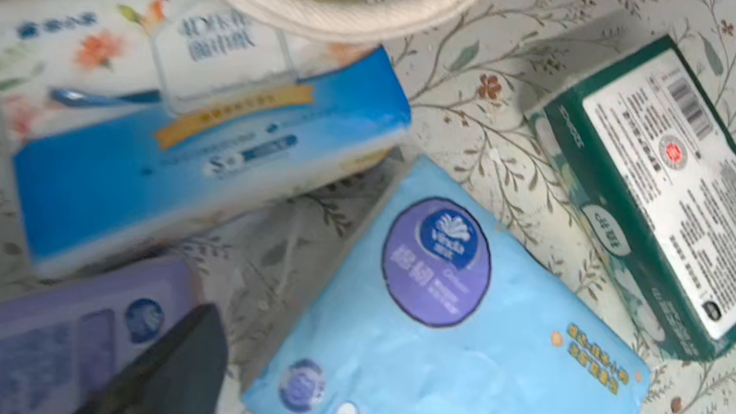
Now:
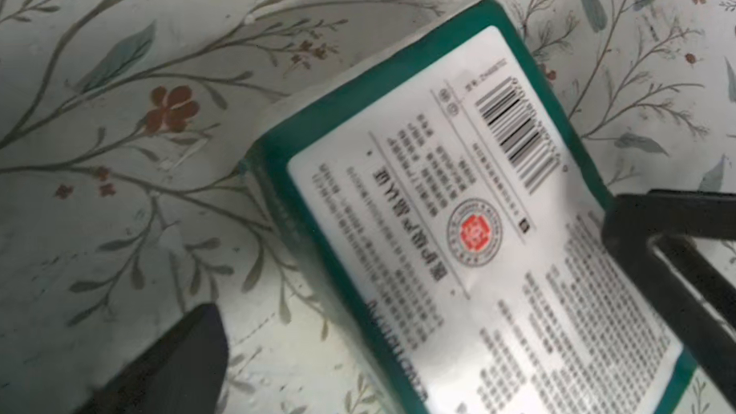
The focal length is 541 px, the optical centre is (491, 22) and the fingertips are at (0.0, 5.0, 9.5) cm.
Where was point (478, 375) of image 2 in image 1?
[679, 224]
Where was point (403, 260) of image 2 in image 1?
[639, 158]
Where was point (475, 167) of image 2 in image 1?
[670, 120]
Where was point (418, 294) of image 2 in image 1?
[647, 176]
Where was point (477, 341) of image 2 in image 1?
[678, 206]
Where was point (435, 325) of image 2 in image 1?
[657, 193]
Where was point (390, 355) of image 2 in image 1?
[634, 206]
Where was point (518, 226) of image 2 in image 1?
[694, 154]
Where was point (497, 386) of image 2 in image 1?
[689, 232]
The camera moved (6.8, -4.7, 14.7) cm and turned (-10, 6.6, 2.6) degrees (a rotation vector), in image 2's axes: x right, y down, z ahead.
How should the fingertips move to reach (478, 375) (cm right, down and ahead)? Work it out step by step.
Match in image 1: (679, 224)
Lens distortion: small
With the camera's turn undone = (679, 224) rotated by (10, -6.6, -2.6) degrees = (611, 111)
Disparity in y = 111 - 375 = -264 px
Pixels from centre = 111 - 22 = 89 px
Depth = (focal length * move down - pixels from centre * move ahead) / disparity = (541 * (-4.7) - 89 * 14.7) / (-264) = (-2542.7 - 1308.3) / (-264) = -3851 / (-264) = 14.6 cm
Right of the camera ~ -0.3 cm
Down from the camera ~ 8.9 cm
Offset = (right, down, depth) - fingertips = (-0.3, 8.9, 14.6) - (0.0, 5.0, 9.5) = (-0.3, 3.9, 5.1) cm
Would closing now pinch that exact spot? no
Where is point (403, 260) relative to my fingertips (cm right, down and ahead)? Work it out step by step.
Match in image 1: (639, 158)
Lens distortion: small
With the camera's turn undone = (639, 158) rotated by (10, -6.6, -2.6) degrees = (574, 54)
Disparity in y = 54 - 260 = -206 px
Pixels from centre = 54 - 22 = 32 px
Depth = (focal length * move down - pixels from centre * move ahead) / disparity = (541 * (-4.7) - 32 * 14.7) / (-206) = (-2542.7 - 470.4) / (-206) = -3013.1 / (-206) = 14.6 cm
Right of the camera ~ -2.4 cm
Down from the camera ~ 6.0 cm
Offset = (right, down, depth) - fingertips = (-2.4, 6.0, 14.6) - (0.0, 5.0, 9.5) = (-2.4, 1.0, 5.1) cm
Would closing now pinch that exact spot? no
